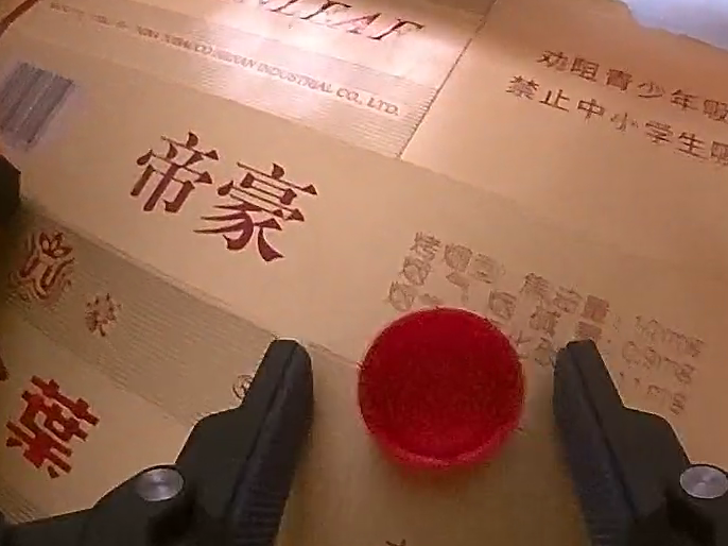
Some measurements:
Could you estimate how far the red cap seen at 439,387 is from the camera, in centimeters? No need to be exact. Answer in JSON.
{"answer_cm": 12}

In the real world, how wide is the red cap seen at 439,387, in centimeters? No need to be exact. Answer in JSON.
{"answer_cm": 3}

